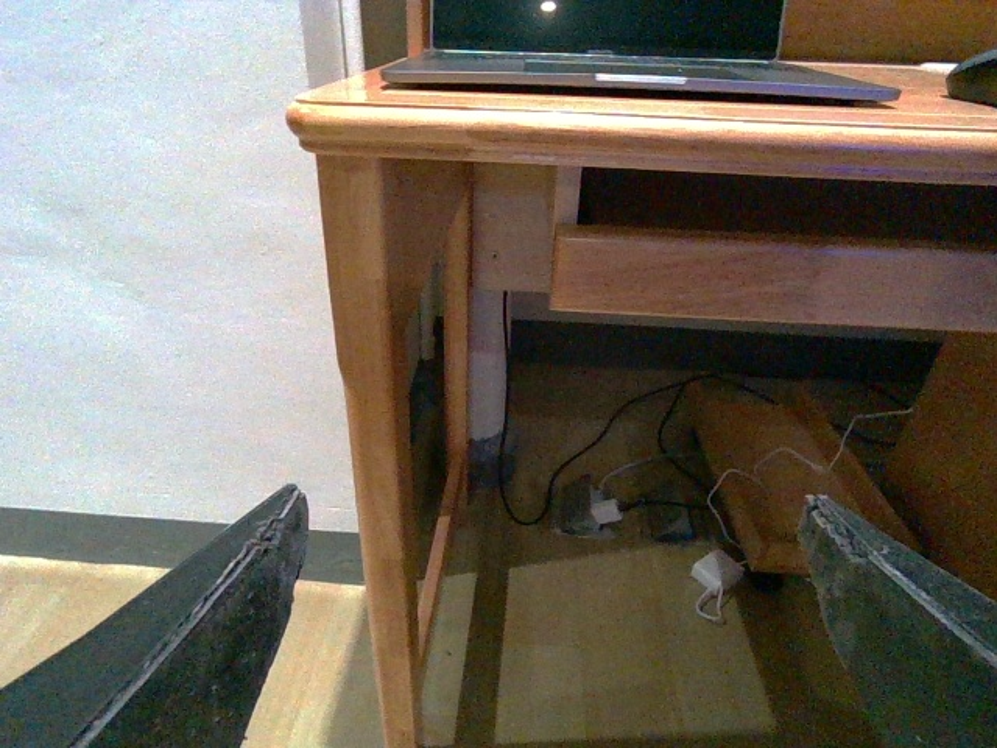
Input: camera to the counter leg located at (x=380, y=466) distance pls
Output: roughly 43.5 cm
Input: Sideways distance, fingertips to the counter leg located at (x=380, y=466)?
Output: left: 9.0 cm
